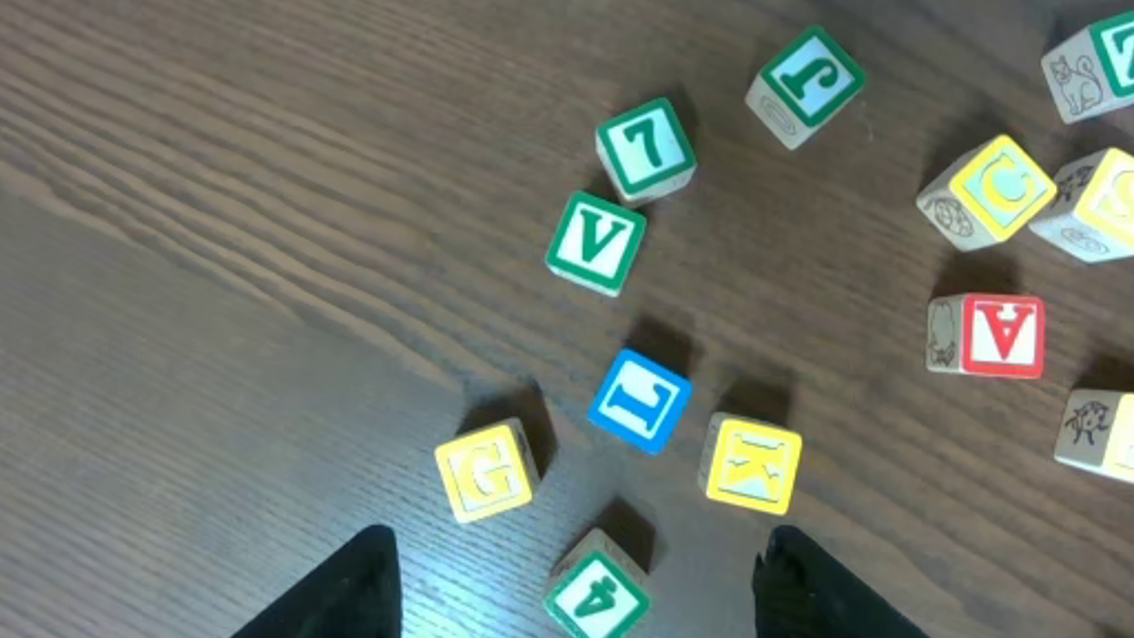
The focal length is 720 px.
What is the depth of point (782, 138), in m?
0.29
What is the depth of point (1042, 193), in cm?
26.1
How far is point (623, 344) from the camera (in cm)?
29.6
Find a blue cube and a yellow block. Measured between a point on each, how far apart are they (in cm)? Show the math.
Blue cube: pixel (643, 397), depth ≈ 26.4 cm
Yellow block: pixel (486, 459), depth ≈ 26.6 cm
Gap across the image ≈ 6.2 cm
Depth gap = 26.6 − 26.4 = 0.2 cm
Total distance = √(gap across the image² + depth gap²) = √(6.2² + 0.2²) = 6.2 cm
